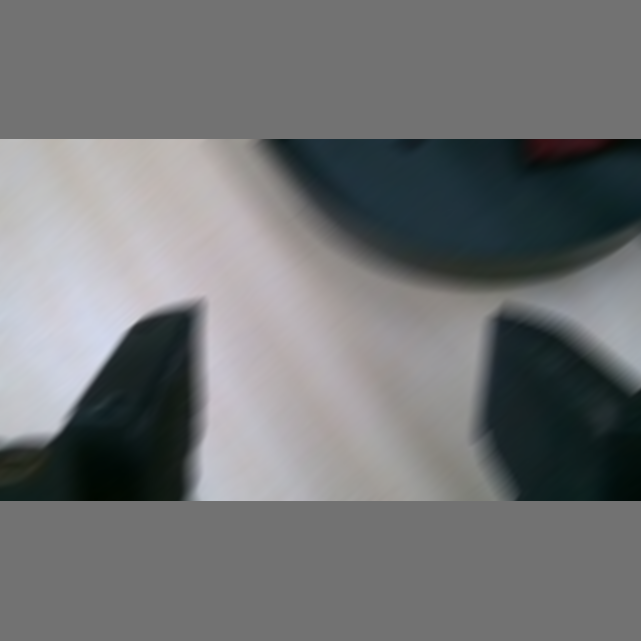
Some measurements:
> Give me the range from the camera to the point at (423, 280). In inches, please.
8.0
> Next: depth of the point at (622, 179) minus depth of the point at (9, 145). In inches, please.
-1.4
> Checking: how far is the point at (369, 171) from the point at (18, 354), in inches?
5.5
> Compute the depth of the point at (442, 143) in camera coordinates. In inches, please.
8.3
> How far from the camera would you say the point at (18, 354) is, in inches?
8.4
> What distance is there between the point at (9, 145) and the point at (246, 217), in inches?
4.1
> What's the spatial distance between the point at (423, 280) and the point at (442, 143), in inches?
1.9
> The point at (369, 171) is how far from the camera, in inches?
8.3
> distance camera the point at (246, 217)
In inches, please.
8.5
